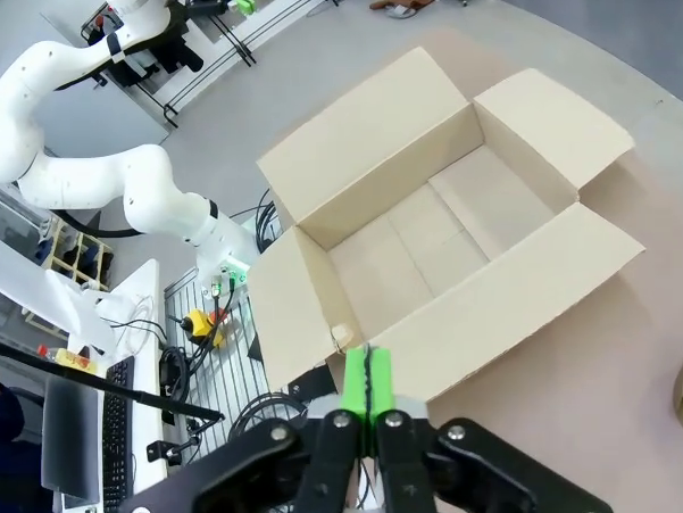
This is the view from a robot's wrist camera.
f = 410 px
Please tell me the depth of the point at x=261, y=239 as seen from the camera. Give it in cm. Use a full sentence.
The point at x=261, y=239 sits 100.3 cm from the camera.
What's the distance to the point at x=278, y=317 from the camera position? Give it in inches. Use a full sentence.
The point at x=278, y=317 lies at roughly 22.7 in from the camera.
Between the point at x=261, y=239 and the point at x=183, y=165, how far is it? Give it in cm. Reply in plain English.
Straight-line distance, the point at x=183, y=165 to the point at x=261, y=239: 262.5 cm.
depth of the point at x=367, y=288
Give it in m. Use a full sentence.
The point at x=367, y=288 sits 0.643 m from the camera.
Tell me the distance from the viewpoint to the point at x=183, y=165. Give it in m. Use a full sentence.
From where the picture was taken, the point at x=183, y=165 is about 3.243 m away.
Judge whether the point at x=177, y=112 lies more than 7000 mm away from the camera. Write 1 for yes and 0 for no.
0
